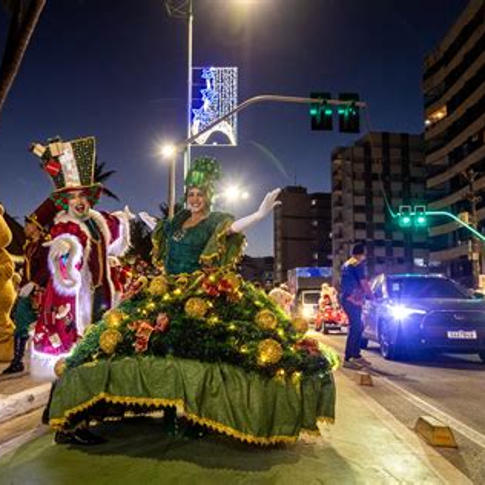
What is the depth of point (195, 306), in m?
3.901
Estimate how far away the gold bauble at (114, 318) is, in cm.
403.1
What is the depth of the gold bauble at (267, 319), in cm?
390.4
